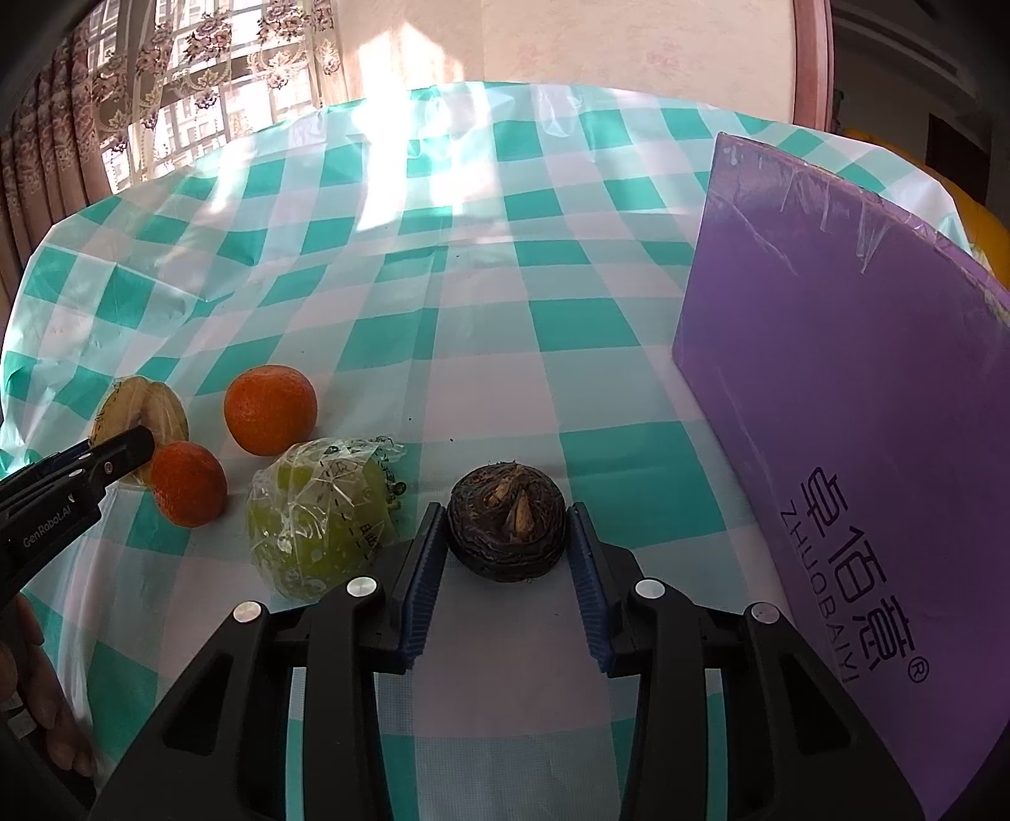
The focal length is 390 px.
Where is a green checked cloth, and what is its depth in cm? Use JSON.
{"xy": [471, 261], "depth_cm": 29.3}
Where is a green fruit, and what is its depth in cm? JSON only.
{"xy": [317, 508], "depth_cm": 10.1}
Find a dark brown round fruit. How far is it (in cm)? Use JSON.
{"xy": [506, 511], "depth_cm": 10.8}
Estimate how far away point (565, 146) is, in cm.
38.1
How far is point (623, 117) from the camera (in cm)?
36.0
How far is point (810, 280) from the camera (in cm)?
7.6
